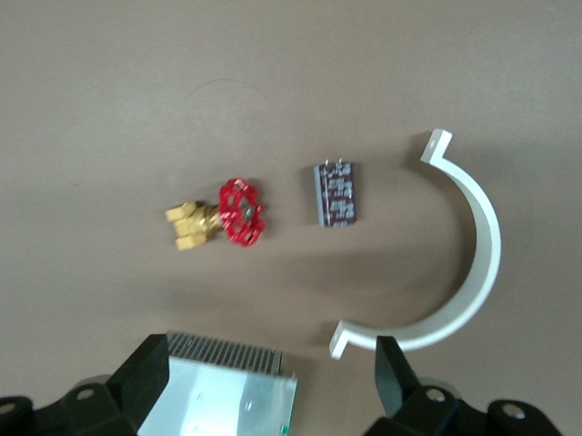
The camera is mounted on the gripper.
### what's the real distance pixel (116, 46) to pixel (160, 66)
3.7 cm

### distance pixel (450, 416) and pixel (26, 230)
35.3 cm

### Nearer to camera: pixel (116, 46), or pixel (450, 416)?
pixel (450, 416)

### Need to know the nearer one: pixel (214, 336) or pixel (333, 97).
pixel (333, 97)

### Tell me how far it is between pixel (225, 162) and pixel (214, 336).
15.9 cm

